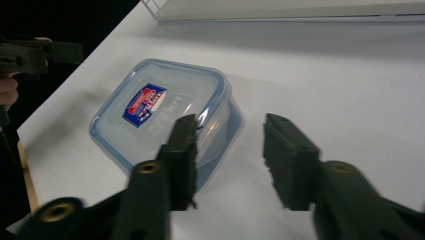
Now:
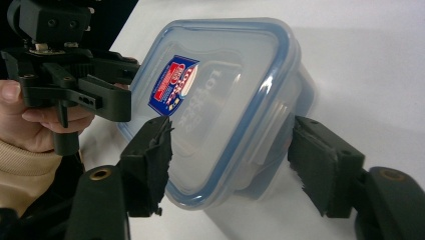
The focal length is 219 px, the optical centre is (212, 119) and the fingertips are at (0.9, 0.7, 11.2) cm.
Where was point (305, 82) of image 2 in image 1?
[234, 109]
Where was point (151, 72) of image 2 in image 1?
[126, 93]
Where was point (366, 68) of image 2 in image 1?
[272, 106]
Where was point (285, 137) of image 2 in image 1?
[218, 146]
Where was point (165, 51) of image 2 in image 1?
[140, 79]
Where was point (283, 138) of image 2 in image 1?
[217, 146]
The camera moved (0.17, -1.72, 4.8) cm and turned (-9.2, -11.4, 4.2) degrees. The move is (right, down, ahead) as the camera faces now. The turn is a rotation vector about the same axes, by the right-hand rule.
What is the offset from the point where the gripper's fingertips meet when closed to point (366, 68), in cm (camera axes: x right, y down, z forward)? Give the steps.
Match in image 1: (272, 106)
Lens distortion: small
With the camera's turn undone = (272, 106) rotated by (9.2, 11.4, -4.2) degrees = (322, 61)
Parallax in x = 322 - 366 = -44 px
Pixels from centre = 322 - 212 = 110 px
Depth = (focal length · move right - pixels from centre · move ahead) / parallax = (219 · 0.17 - 110 · 4.8) / (-44) = (37.23 - 528) / (-44) = -490.77 / (-44) = 11.2 cm
Right of the camera ≈ 8.0 cm
Down from the camera ≈ -2.7 cm
From the fingertips = (right, down, depth) - fingertips = (8.0, -2.7, 11.2) - (0.9, 0.7, 11.2) = (7.1, -3.4, 0.0) cm
Would closing now pinch that exact spot? no
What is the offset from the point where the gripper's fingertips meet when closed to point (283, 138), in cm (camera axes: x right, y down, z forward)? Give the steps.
Match in image 1: (217, 146)
Lens distortion: small
With the camera's turn undone = (217, 146) rotated by (9.2, 11.4, -4.2) degrees = (262, 109)
Parallax in y = 109 - 138 = -29 px
Pixels from centre = 109 - 119 = -10 px
Depth = (focal length · move down - pixels from centre · move ahead) / parallax = (219 · (-1.72) - (-10) · 4.8) / (-29) = (-376.68 - (-48)) / (-29) = -328.68 / (-29) = 11.3 cm
Right of the camera = (x - centre x) · depth / focal length = (283 - 212) · 11.3 / 219 = 3.7 cm
Down from the camera = (y - centre y) · depth / focal length = (138 - 119) · 11.3 / 219 = 1.0 cm
From the fingertips = (right, down, depth) - fingertips = (3.7, 1.0, 11.3) - (0.9, 0.7, 11.2) = (2.8, 0.3, 0.1) cm
Would closing now pinch that exact spot? maybe
